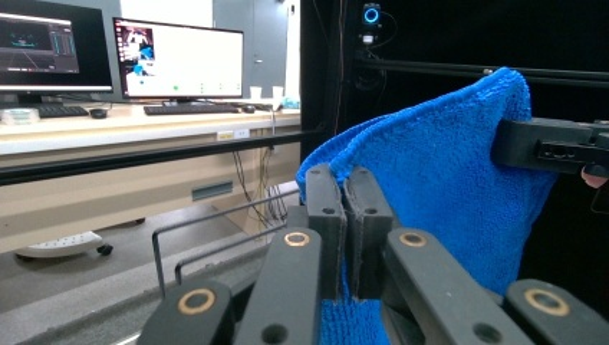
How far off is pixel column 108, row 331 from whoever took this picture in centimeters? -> 119.1 centimeters
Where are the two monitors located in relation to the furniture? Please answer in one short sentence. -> The two monitors are on the desk.
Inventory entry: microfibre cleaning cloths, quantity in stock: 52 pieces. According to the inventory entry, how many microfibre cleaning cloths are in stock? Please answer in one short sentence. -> There are 52 pieces in stock.
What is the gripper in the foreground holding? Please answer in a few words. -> A blue cloth.
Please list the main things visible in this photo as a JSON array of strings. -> ["gripper", "blue cloth", "second robotic gripper", "two monitors", "keyboards", "computer mouse", "desk", "cups", "wire rack", "cables", "camera with a blue light ring"]
